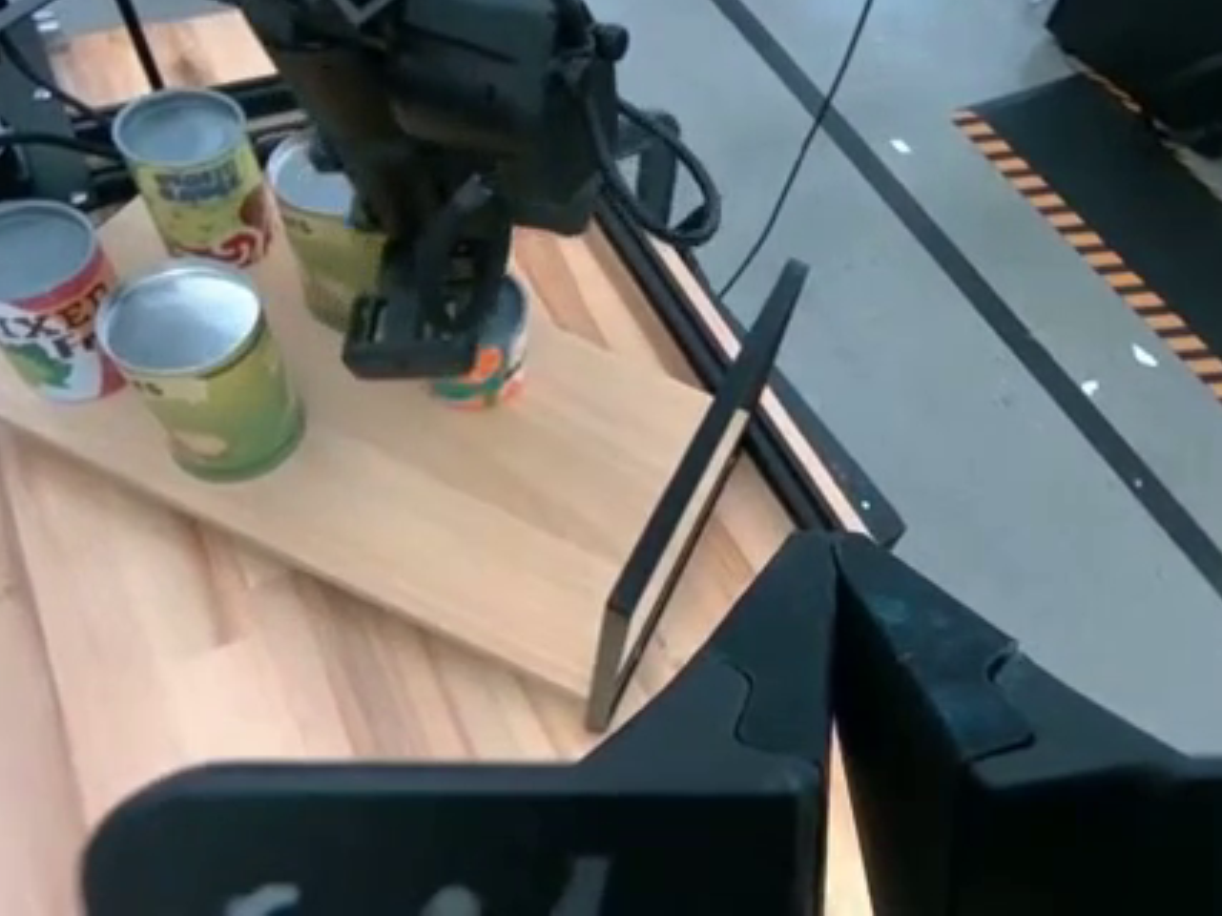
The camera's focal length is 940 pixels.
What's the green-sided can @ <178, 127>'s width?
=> I'd put it at 64 millimeters.
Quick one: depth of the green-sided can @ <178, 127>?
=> Roughly 506 millimeters.
